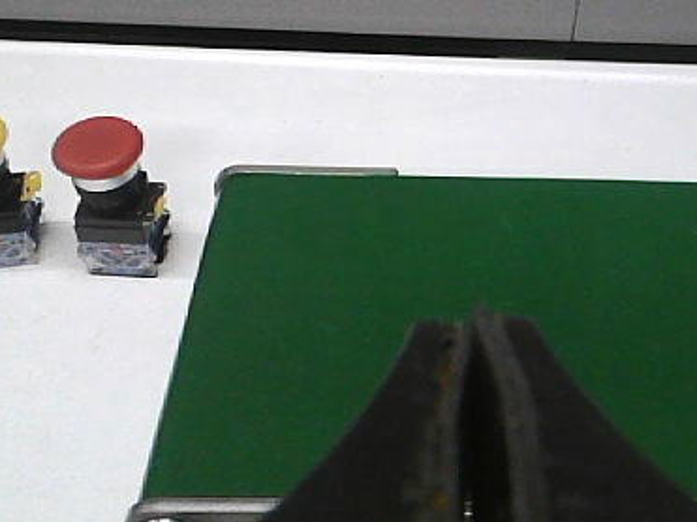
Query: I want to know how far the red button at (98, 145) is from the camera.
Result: About 40.6 cm from the camera.
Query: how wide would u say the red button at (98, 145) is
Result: About 3.7 cm.
